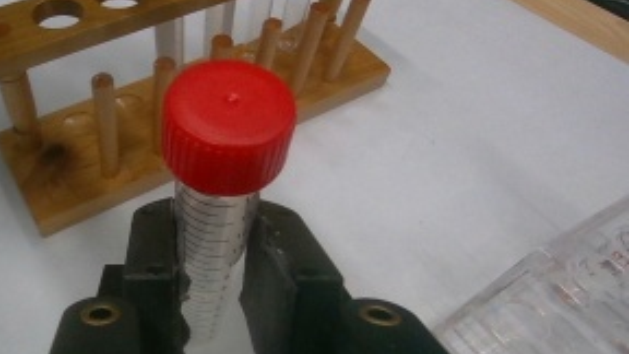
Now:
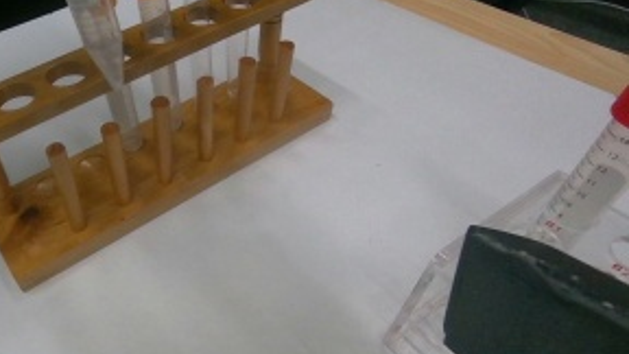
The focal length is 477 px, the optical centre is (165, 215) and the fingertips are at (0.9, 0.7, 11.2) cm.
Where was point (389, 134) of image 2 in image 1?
[446, 110]
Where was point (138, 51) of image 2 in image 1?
out of view
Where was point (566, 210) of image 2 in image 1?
out of view
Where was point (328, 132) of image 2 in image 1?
[381, 100]
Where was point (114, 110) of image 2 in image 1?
[161, 46]
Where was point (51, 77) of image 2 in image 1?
out of view
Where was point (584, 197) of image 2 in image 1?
out of view
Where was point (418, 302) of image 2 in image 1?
[491, 298]
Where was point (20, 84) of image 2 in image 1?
out of view
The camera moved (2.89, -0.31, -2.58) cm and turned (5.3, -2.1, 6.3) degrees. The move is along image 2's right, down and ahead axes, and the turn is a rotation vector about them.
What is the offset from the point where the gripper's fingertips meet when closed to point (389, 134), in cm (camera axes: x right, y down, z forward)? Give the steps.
Match in image 1: (446, 110)
Lens distortion: small
Corrected for the turn = (446, 110) rotated by (-5.3, 2.1, -6.3) degrees = (453, 123)
Parallax in x = 453 - 389 = 64 px
Pixels from centre = 453 - 165 = 288 px
Depth = (focal length * move right - pixels from centre * move ahead) / parallax = (477 * 2.89 - 288 * (-2.58)) / 64 = (1378.53 - (-743.04)) / 64 = 2121.57 / 64 = 33.1 cm
Right of the camera ~ 15.7 cm
Down from the camera ~ -5.7 cm
Offset = (right, down, depth) - fingertips = (15.7, -5.7, 33.1) - (0.9, 0.7, 11.2) = (14.8, -6.4, 21.9) cm
Would the fingertips close on that exact spot? no
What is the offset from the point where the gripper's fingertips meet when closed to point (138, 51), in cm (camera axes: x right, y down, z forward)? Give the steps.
Match in image 1: out of view, so can't triangulate
Estimated depth ~ 25.9 cm
Right of the camera = (x - centre x) * depth / focal length = (138 - 165) * 25.9 / 477 = -1.5 cm
Down from the camera = (y - centre y) * depth / focal length = (51 - 215) * 25.9 / 477 = -8.9 cm
Offset = (right, down, depth) - fingertips = (-1.5, -8.9, 25.9) - (0.9, 0.7, 11.2) = (-2.4, -9.6, 14.7) cm
Would the fingertips close on that exact spot? no
